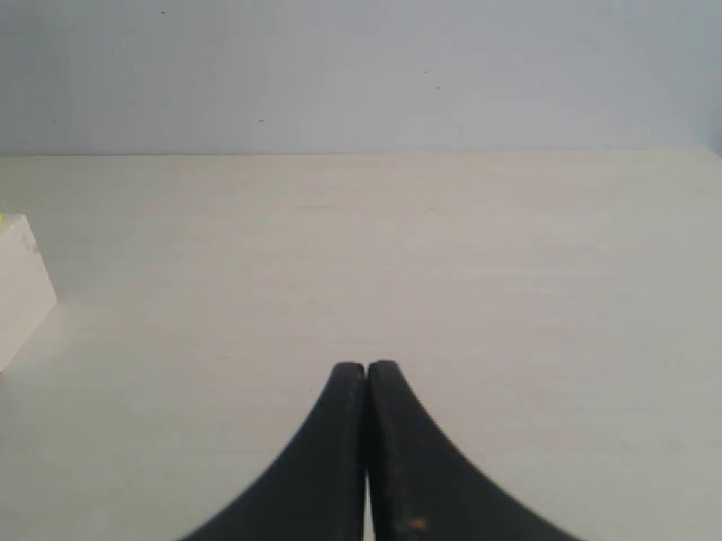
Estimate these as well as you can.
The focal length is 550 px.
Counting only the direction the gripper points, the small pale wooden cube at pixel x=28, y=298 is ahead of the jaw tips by 27.4 cm.
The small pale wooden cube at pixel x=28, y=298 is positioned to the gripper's left.
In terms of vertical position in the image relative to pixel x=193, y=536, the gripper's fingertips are further up.
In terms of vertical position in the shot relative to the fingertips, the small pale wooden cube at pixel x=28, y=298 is further up.
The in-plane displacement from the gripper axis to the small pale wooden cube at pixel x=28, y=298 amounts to 24.0 cm left and 10.2 cm down.
